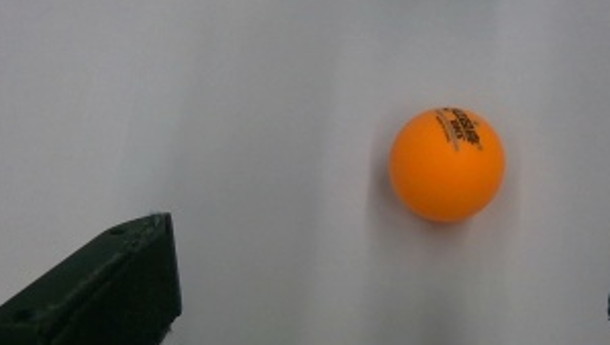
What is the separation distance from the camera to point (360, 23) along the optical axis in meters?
0.20

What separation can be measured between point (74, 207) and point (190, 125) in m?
0.06

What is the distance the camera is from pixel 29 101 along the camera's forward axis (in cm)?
23.5

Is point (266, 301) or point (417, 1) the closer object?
point (266, 301)

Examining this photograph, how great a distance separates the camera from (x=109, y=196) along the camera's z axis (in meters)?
0.21

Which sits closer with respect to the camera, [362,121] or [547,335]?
[547,335]

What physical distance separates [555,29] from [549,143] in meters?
0.05

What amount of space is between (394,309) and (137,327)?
0.373 feet

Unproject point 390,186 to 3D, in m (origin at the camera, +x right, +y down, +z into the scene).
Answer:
(0.035, 0.006, 0.178)

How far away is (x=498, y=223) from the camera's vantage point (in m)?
0.16

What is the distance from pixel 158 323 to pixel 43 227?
0.535 ft

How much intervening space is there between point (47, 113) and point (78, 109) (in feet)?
0.05

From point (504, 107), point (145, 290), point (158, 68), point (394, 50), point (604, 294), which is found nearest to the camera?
point (145, 290)

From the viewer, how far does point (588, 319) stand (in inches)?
5.73

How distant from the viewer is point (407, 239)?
0.558ft

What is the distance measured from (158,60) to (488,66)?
15.3cm

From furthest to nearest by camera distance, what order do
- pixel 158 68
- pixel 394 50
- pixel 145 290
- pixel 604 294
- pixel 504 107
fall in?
pixel 158 68
pixel 394 50
pixel 504 107
pixel 604 294
pixel 145 290

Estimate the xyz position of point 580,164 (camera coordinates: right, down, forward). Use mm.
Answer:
(108, -3, 162)

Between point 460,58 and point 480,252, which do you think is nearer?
point 480,252

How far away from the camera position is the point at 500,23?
0.616 ft

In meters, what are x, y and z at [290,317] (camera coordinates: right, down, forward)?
(-0.005, 0.057, 0.173)

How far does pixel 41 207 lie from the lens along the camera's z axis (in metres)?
0.21

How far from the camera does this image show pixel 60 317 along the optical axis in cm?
5.7
